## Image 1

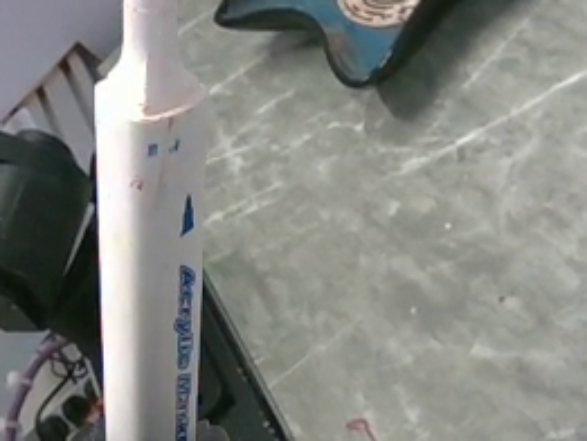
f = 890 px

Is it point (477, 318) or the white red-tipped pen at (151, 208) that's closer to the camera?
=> white red-tipped pen at (151, 208)
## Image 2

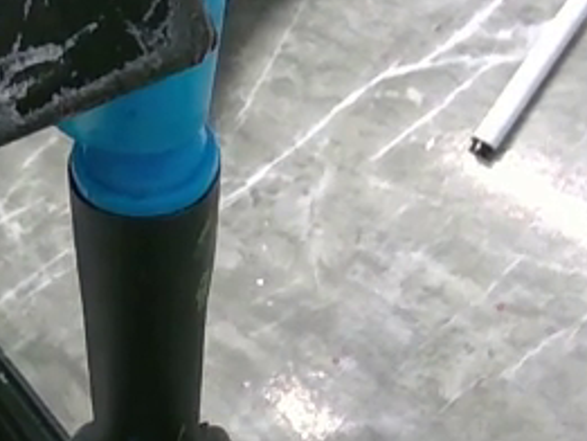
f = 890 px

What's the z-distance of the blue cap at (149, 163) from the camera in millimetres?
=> 88
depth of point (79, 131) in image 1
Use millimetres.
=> 663
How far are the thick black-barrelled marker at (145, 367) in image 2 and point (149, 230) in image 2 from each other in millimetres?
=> 20
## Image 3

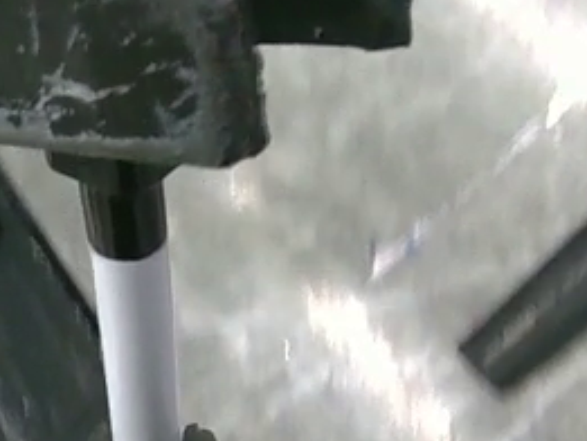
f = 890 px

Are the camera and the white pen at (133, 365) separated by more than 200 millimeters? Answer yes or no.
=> No
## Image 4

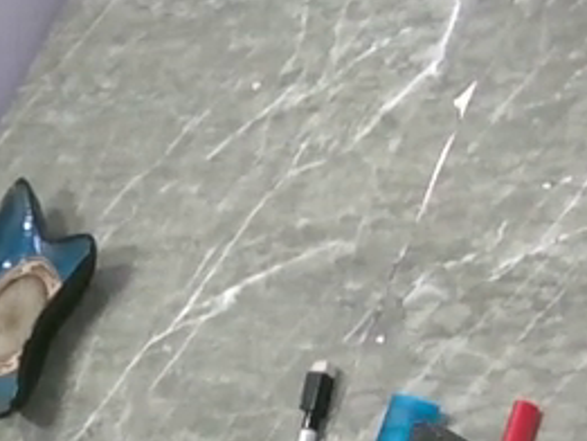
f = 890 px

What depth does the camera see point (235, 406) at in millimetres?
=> 530
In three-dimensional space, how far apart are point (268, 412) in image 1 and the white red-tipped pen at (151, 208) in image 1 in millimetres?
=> 349
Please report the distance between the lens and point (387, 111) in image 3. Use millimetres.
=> 362
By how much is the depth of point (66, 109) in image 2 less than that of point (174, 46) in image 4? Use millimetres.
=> 694
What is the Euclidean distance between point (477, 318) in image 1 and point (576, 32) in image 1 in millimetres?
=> 150
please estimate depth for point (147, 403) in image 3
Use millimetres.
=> 118
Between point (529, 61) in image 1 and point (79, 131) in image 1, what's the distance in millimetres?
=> 343
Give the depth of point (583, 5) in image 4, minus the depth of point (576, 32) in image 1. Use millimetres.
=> 108
